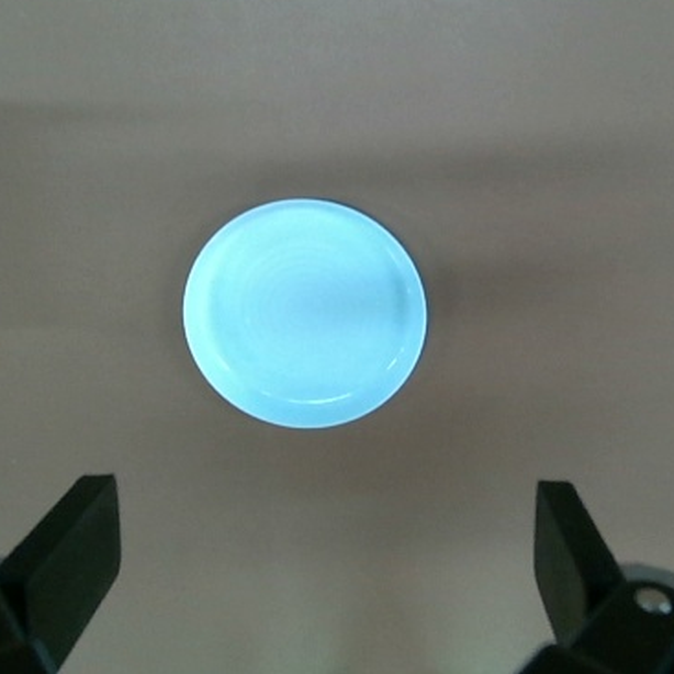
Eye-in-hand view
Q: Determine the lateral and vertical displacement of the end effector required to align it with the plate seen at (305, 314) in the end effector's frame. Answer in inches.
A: Left: 1.8 inches / down: 1.8 inches
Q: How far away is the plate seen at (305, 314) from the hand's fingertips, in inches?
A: About 15.7 inches
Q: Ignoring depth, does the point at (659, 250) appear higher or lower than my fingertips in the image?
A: Higher
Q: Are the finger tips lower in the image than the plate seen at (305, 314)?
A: Yes
